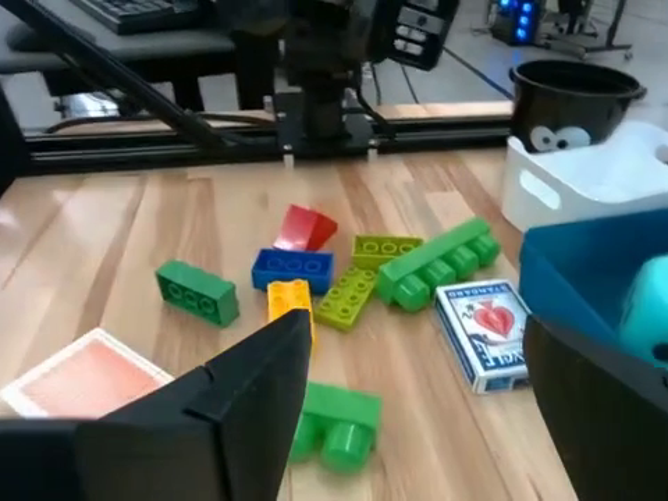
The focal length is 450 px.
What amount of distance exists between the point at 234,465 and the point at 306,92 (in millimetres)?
532

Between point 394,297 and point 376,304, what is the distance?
0.019 m

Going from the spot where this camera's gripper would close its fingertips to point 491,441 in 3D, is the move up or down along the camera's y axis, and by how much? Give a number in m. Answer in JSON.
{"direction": "down", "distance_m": 0.101}

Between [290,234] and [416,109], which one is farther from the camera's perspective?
[416,109]

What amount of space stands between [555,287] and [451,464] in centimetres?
13.8

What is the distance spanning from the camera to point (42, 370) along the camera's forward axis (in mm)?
305

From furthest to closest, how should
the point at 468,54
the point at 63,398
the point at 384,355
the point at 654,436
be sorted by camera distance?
the point at 468,54 → the point at 384,355 → the point at 63,398 → the point at 654,436

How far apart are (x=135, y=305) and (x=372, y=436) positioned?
0.736 ft

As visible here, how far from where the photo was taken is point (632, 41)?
4422 mm

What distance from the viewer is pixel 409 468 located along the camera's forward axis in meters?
0.264

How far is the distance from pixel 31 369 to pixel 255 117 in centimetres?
45.9

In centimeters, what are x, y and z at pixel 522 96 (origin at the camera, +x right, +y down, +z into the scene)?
(22.1, -18.1, 51.2)

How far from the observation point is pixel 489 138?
0.611 metres

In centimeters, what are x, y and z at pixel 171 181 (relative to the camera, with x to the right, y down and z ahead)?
(-18.4, -7.9, 53.9)

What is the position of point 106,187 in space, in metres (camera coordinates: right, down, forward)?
(-0.252, -0.071, 0.529)

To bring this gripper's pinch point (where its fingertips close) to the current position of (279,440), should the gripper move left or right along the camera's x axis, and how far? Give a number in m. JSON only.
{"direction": "left", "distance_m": 0.031}

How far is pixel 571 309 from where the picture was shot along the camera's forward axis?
290mm

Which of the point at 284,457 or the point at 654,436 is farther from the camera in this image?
the point at 284,457

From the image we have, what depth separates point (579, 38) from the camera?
4.257 m

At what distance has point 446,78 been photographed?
3.611 m

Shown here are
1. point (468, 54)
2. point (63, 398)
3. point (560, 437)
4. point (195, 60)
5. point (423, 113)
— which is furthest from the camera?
point (468, 54)

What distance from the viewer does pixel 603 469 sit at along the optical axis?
0.236 ft

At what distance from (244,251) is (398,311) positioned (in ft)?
0.522

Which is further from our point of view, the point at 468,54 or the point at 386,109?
the point at 468,54

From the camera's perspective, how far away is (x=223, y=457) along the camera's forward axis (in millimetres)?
63

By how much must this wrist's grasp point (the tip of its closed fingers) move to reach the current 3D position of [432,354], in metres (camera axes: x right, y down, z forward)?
(0.052, 0.058, 0.224)

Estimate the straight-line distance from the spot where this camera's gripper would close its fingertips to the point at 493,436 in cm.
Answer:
21.3
